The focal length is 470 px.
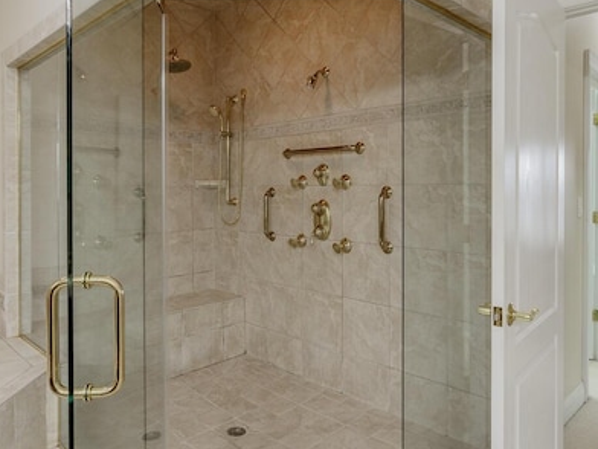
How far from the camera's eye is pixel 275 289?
339 cm

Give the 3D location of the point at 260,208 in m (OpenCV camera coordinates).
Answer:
(-0.29, -0.12, 3.47)

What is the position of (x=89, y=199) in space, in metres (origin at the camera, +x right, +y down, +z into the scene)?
(-0.49, -0.06, 1.10)

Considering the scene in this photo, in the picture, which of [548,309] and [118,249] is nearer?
[118,249]

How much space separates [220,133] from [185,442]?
7.47 feet

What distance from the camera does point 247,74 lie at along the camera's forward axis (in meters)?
3.52

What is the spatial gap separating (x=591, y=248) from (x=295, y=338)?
7.79 ft

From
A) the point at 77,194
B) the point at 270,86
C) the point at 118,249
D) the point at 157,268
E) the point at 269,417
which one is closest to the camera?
the point at 77,194

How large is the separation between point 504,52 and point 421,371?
1.16 meters

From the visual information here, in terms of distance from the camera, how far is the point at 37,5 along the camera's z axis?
7.35 feet

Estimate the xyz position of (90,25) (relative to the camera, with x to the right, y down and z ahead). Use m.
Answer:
(-0.49, -0.47, 1.08)

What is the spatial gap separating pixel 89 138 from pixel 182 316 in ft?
7.71

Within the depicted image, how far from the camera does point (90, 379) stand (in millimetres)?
1128

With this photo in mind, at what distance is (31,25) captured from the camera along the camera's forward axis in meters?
2.29

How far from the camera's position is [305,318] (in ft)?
10.5

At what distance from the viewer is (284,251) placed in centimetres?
332

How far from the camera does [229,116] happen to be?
364cm

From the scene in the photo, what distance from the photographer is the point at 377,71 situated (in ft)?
8.85

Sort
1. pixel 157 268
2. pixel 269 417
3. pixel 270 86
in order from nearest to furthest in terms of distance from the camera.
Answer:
pixel 157 268
pixel 269 417
pixel 270 86

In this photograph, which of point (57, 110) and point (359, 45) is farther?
point (359, 45)

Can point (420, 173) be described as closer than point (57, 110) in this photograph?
Yes

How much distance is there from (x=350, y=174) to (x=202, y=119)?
1.52 metres

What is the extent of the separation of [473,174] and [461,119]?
23 centimetres
